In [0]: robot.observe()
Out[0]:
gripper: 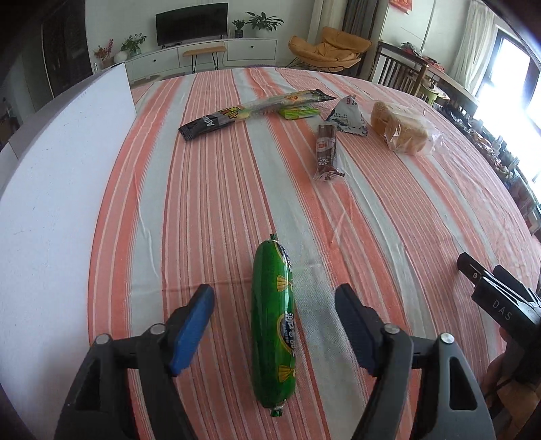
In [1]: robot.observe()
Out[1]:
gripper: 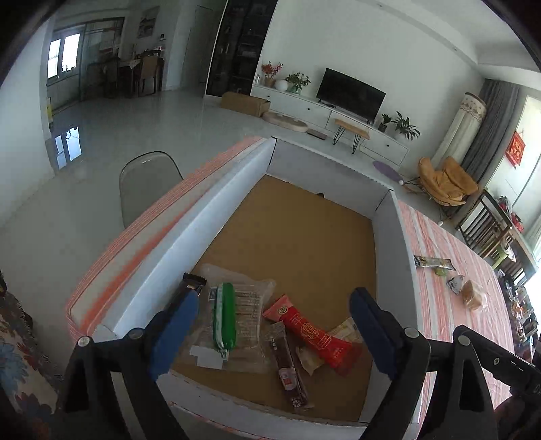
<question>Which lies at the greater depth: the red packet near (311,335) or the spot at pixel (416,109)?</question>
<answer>the spot at pixel (416,109)</answer>
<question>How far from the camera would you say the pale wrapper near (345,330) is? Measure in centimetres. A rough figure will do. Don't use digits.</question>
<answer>twenty-four centimetres</answer>
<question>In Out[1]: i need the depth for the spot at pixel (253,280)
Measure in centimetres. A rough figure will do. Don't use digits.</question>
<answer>twenty-eight centimetres</answer>
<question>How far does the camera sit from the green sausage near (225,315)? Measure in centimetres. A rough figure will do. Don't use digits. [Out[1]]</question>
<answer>twenty-one centimetres</answer>
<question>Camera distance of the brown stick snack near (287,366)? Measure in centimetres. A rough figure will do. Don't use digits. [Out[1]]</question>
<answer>twenty centimetres</answer>
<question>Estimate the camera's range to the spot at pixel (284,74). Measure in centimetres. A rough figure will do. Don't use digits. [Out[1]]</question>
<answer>two hundred thirty-two centimetres</answer>
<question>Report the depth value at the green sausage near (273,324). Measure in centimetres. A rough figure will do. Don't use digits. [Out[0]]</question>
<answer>nine centimetres</answer>
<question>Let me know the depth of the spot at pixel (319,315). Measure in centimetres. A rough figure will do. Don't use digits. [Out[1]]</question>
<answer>twenty-seven centimetres</answer>
